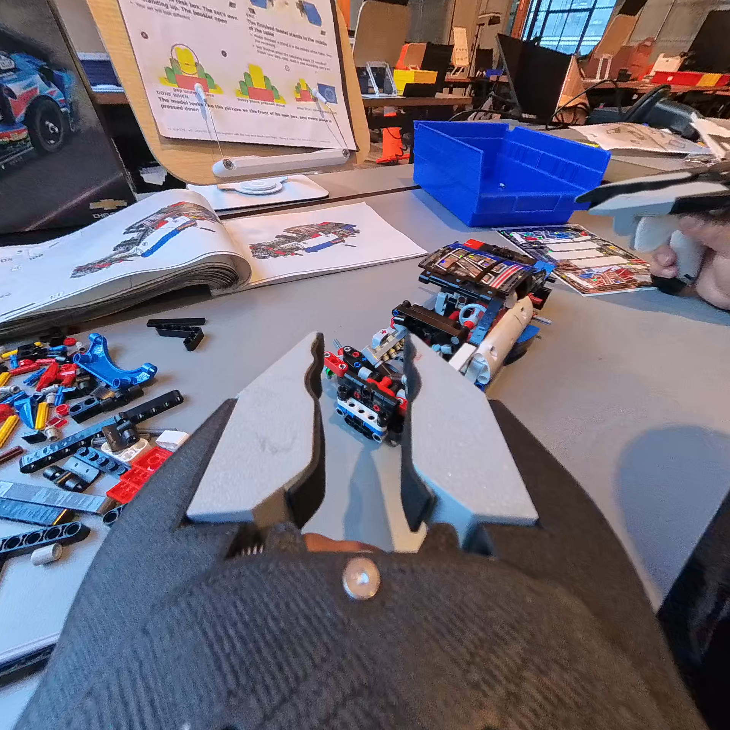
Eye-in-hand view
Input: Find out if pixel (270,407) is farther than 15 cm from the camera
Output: No.
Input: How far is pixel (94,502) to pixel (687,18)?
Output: Approx. 824 cm.
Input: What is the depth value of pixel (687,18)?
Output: Approx. 445 cm.
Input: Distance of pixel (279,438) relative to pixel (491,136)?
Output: Approx. 81 cm.
